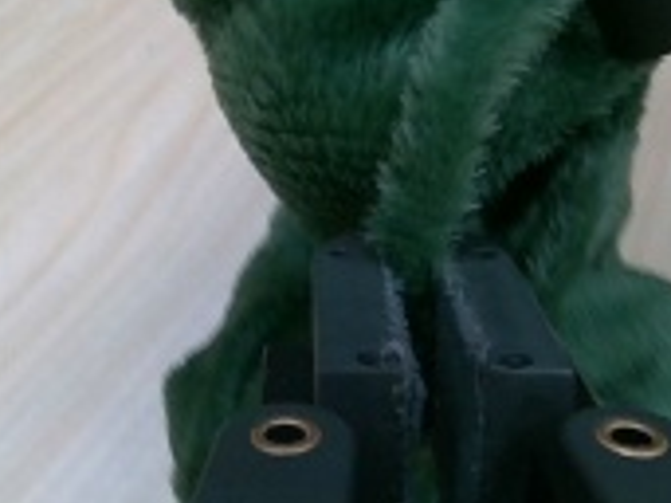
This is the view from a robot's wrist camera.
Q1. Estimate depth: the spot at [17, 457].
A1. About 8.3 inches

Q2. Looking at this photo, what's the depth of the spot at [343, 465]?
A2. About 2.7 inches

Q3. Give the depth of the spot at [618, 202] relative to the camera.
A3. About 6.5 inches

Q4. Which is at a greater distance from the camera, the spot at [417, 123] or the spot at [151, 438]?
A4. The spot at [151, 438]

